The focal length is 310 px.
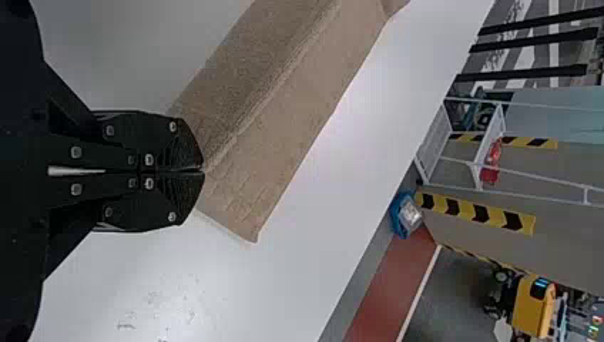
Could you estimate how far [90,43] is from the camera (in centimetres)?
24.6

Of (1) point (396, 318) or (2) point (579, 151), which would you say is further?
(1) point (396, 318)

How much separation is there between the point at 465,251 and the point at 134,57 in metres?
2.968

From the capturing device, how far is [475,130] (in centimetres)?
253.2

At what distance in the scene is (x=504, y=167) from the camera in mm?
2196

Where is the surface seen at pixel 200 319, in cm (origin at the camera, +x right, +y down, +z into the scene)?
(-12.3, 17.3, 35.5)

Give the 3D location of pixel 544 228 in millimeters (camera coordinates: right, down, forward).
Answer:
(1430, 355, 1838)

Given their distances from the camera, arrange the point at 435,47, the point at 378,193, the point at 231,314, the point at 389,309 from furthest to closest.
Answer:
1. the point at 389,309
2. the point at 435,47
3. the point at 378,193
4. the point at 231,314

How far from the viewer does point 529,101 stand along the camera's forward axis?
2341mm

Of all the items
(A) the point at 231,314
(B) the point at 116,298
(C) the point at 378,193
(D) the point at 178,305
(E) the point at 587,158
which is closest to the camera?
(B) the point at 116,298

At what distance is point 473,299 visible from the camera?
4.067 metres

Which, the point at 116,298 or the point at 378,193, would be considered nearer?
the point at 116,298

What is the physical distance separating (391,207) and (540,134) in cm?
117.9

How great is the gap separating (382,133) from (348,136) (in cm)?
9.6

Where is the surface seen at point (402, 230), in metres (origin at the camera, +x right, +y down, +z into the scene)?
(0.697, 0.440, 2.247)

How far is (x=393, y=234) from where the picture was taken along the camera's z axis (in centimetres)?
233.4

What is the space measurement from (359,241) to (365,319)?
6.469 feet

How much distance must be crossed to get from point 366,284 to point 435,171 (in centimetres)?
102.1

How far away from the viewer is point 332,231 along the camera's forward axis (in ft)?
1.635

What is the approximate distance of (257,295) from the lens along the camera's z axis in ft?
1.340

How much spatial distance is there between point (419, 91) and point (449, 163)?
1.996 metres

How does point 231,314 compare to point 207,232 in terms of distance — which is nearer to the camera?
point 207,232

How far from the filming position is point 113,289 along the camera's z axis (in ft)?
0.937
